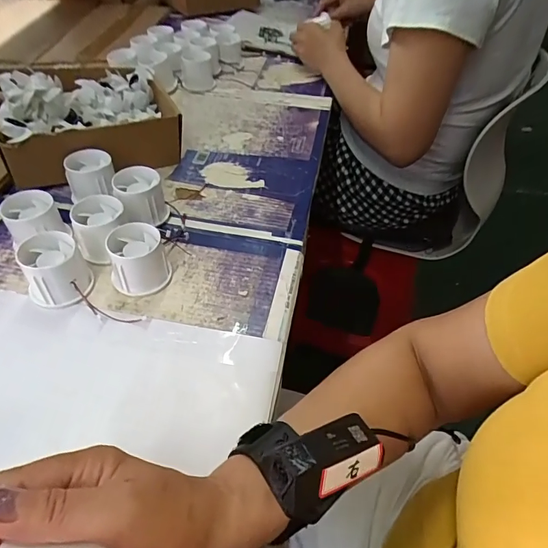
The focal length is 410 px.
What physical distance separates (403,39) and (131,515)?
590mm

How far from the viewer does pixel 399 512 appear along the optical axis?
15.45 inches

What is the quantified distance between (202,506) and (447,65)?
63.4 cm

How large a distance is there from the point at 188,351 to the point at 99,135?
28.9 centimetres

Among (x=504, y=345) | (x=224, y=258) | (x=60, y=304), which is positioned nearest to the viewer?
(x=504, y=345)

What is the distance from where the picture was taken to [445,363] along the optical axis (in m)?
0.296

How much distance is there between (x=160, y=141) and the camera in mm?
537

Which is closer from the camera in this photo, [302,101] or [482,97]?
[482,97]

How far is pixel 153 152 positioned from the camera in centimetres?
53.7

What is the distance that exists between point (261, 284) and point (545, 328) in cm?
25.0

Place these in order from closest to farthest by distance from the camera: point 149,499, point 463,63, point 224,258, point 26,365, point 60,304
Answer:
point 149,499
point 26,365
point 60,304
point 224,258
point 463,63

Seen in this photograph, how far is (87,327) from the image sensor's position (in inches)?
14.59

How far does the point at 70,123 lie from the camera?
567 millimetres

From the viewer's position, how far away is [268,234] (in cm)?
47.3

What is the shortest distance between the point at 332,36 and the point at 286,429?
690 mm

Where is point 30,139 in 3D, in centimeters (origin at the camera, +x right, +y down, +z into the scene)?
(-26.7, -14.7, 44.9)

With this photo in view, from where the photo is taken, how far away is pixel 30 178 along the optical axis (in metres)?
0.481

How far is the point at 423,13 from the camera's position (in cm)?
52.8

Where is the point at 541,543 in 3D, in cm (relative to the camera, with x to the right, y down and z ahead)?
(12.2, 12.3, 18.9)

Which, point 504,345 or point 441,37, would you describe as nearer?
point 504,345

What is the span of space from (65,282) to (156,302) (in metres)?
0.083

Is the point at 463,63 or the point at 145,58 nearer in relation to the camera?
the point at 463,63

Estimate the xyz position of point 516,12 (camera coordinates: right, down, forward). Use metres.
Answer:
(0.320, -0.346, 0.555)
